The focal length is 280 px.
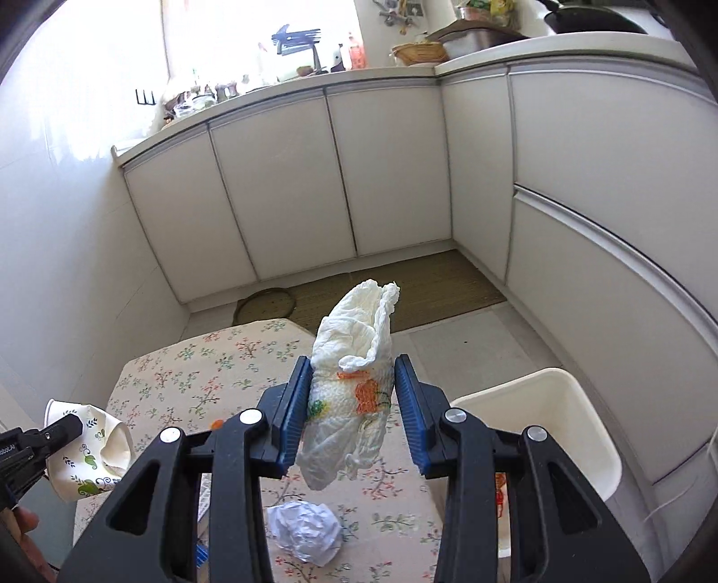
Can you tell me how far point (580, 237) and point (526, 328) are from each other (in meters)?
0.40

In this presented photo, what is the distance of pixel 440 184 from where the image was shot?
0.96m

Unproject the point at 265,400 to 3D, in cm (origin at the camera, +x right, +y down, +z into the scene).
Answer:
(-3.0, 3.6, 8.7)

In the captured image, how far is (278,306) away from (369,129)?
739 mm

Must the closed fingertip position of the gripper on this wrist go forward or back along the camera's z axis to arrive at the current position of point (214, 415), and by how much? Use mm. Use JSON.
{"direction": "forward", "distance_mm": 243}

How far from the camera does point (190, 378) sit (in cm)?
43.7

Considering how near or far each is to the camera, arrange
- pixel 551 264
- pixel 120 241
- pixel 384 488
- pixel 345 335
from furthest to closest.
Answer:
pixel 120 241
pixel 551 264
pixel 384 488
pixel 345 335

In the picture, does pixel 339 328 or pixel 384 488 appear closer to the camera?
pixel 339 328

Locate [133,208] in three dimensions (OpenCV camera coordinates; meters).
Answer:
(-0.860, -0.345, 0.789)

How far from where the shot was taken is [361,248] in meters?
1.07

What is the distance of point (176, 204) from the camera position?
833mm

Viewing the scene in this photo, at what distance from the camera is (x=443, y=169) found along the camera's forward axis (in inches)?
36.57

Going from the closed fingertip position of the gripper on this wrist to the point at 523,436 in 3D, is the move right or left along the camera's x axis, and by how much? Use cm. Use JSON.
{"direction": "right", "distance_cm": 4.8}

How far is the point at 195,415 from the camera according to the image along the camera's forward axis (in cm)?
37.3

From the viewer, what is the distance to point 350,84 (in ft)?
2.36

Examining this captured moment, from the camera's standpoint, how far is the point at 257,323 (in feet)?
1.81

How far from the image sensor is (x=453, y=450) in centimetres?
6.4

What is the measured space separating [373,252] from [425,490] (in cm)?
93.0

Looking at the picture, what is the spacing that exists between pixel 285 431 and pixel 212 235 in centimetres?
103.7

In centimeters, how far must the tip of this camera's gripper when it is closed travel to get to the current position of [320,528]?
18.2

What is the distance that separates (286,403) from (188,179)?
1.02 metres

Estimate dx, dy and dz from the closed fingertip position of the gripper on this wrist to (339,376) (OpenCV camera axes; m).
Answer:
(-0.007, -0.005, -0.023)

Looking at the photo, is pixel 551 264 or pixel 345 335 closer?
pixel 345 335

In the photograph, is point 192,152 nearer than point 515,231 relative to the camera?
No

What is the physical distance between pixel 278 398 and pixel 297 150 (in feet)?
3.01

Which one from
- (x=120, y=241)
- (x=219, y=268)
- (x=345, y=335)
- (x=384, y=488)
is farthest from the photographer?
(x=219, y=268)

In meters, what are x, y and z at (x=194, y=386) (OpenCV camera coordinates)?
(-0.286, 0.161, 0.421)
